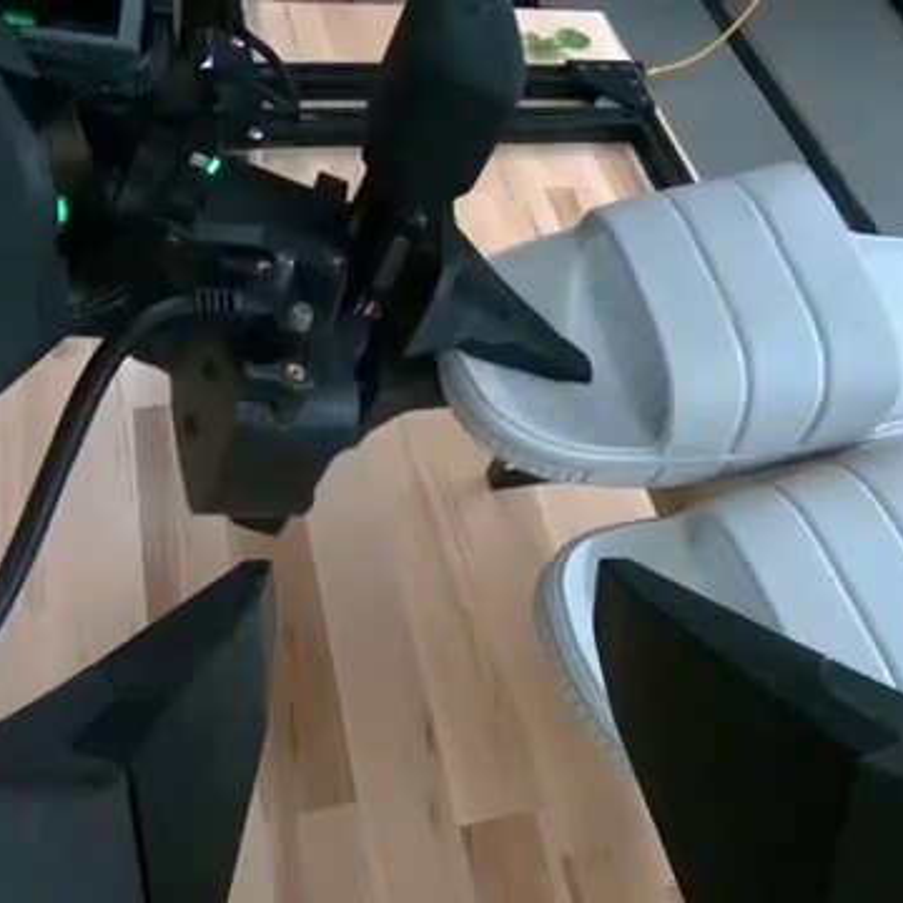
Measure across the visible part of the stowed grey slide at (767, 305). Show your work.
True size ≈ 10.1 cm
Endpoints: (746, 174), (792, 456)
Size in pixels = √((792 - 746)² + (456 - 174)²) = 286 px
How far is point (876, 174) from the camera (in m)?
2.188
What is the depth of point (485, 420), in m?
0.256
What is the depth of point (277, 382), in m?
0.209
